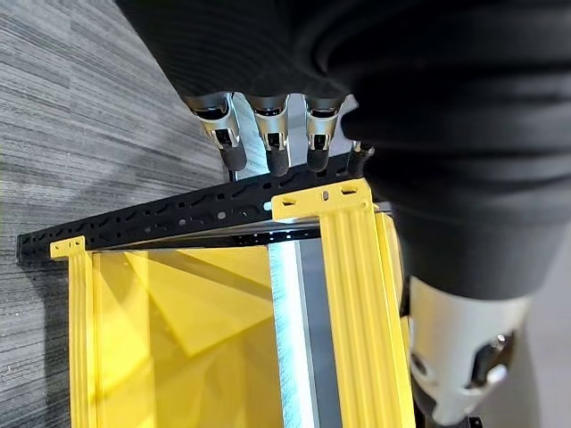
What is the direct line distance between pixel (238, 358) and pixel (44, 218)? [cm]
Approximately 42.6 cm.

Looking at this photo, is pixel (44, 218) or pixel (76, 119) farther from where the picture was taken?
The farther one is pixel (76, 119).

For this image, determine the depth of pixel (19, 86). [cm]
Depth: 46.3 cm.

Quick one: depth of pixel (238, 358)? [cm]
Close to 56.8 cm.

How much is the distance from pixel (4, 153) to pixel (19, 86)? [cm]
That's roughly 12.6 cm.

